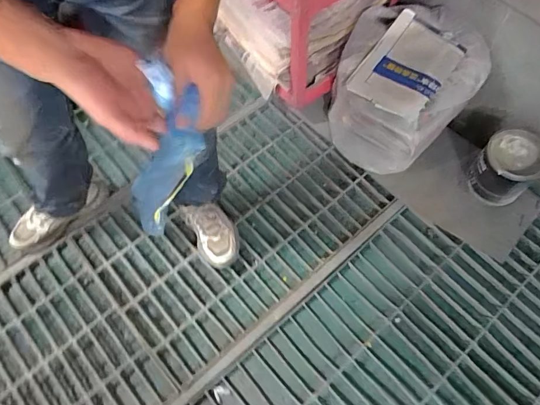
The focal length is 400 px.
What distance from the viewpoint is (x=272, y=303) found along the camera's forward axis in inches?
41.29

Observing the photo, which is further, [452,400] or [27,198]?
[27,198]

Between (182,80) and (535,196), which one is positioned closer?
(182,80)

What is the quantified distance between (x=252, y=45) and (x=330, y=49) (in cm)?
21.0

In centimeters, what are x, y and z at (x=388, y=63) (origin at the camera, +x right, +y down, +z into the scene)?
(29.6, -34.6, 99.6)

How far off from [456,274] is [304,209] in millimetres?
450

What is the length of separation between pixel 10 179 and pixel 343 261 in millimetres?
973

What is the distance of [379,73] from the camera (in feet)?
3.242

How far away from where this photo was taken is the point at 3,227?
1153mm

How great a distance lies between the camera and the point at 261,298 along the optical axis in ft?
3.461

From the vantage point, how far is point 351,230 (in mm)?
1123

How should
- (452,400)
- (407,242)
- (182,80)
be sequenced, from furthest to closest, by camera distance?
(407,242) → (452,400) → (182,80)

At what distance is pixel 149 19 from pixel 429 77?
0.662 meters

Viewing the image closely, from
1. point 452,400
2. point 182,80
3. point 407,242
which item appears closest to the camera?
point 182,80

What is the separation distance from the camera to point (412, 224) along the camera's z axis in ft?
3.713

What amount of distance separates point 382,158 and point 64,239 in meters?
0.886

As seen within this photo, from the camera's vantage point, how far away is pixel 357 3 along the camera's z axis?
1058 mm

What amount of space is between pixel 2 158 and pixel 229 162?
65.5 cm

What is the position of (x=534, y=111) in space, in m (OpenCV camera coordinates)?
(0.727, -0.252, 1.072)

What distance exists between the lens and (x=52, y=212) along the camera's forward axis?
104.6cm

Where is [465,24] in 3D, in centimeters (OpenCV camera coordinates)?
(48.0, -43.5, 97.2)

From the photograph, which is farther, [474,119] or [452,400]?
[474,119]

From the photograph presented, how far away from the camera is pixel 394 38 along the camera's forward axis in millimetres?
1003
